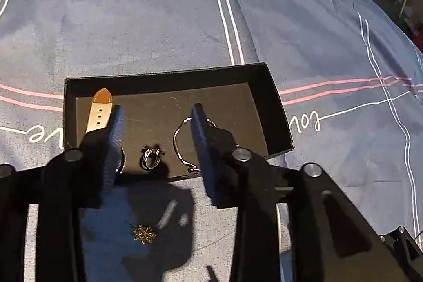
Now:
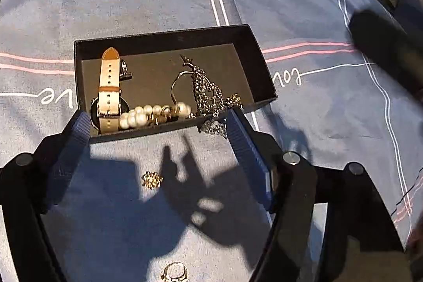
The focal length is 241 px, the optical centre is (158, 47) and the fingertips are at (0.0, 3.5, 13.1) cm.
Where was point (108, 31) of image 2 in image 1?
[108, 65]
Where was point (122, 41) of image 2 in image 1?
[119, 80]
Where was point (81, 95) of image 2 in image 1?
[70, 137]
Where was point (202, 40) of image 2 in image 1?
[212, 80]
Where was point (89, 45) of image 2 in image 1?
[82, 84]
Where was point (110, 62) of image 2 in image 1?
[101, 106]
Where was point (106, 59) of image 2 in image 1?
[96, 101]
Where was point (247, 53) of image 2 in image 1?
[262, 96]
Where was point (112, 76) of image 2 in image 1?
[102, 123]
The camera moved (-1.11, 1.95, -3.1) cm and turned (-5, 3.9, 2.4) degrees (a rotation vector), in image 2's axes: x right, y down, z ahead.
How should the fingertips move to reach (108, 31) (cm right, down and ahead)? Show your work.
Match in image 1: (108, 65)
Lens distortion: small
With the camera's turn undone = (108, 65) rotated by (5, -3.9, -2.4) degrees = (91, 47)
Disparity in x = 91 - 108 = -17 px
Pixels from centre = 91 - 158 = -67 px
Depth = (focal length · move right - pixels from centre · move ahead) / disparity = (241 · (-1.11) - (-67) · (-3.1)) / (-17) = (-267.51 - 207.7) / (-17) = -475.21 / (-17) = 28.0 cm
Right of the camera ≈ -5.9 cm
Down from the camera ≈ -2.0 cm
Offset = (right, down, depth) - fingertips = (-5.9, -2.0, 28.0) - (0.0, 3.5, 13.1) = (-5.9, -5.5, 14.9) cm
Between the fingers? no
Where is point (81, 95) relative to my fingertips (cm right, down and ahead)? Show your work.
Match in image 1: (70, 137)
Lens distortion: too large to triangulate
Estimated depth ≈ 22.2 cm
Right of the camera ≈ -7.5 cm
Down from the camera ≈ 4.6 cm
Offset = (right, down, depth) - fingertips = (-7.5, 4.6, 22.2) - (0.0, 3.5, 13.1) = (-7.5, 1.1, 9.1) cm
Between the fingers? no
